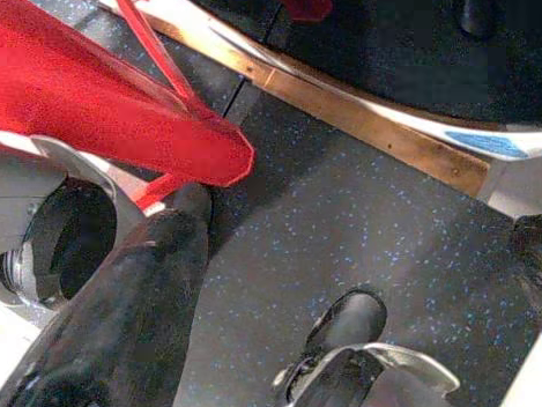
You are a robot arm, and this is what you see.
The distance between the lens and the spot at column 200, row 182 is 644 mm.
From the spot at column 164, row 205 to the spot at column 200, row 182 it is 63 mm.
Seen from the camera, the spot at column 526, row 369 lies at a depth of 574 mm.
